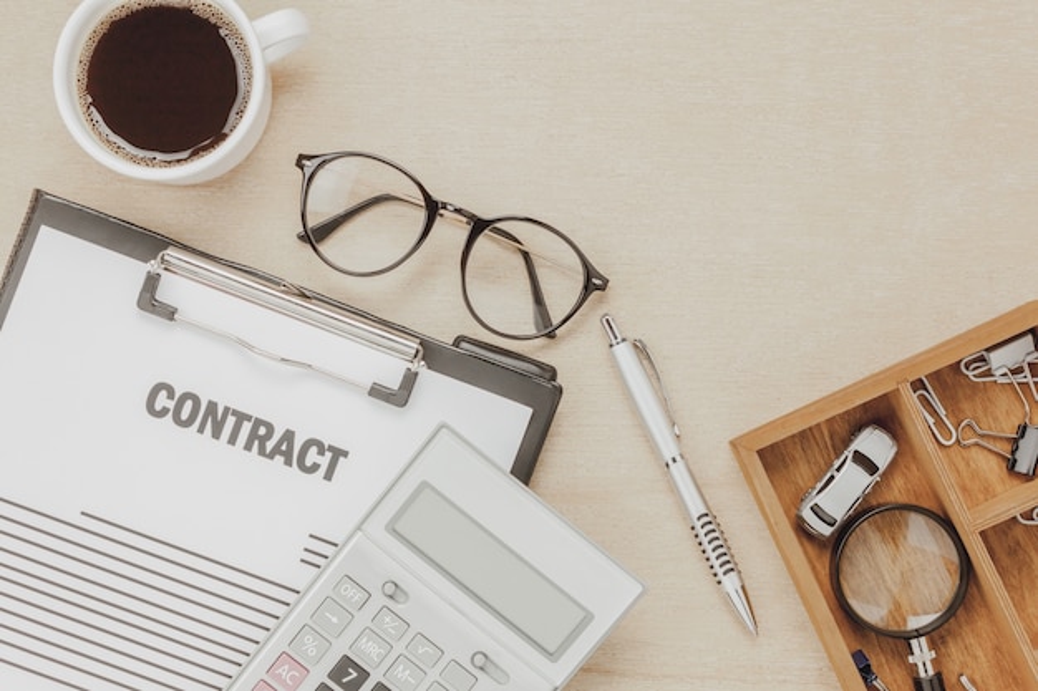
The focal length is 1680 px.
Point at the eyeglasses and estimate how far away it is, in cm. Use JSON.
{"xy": [402, 221], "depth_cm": 67.7}
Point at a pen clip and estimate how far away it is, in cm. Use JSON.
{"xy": [657, 383], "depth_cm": 67.2}
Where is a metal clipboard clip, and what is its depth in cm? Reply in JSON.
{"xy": [284, 307], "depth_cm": 66.3}
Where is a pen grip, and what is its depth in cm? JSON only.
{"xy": [705, 526], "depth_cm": 66.4}
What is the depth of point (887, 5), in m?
0.673
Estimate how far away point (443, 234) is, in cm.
67.7
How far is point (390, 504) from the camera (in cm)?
61.6
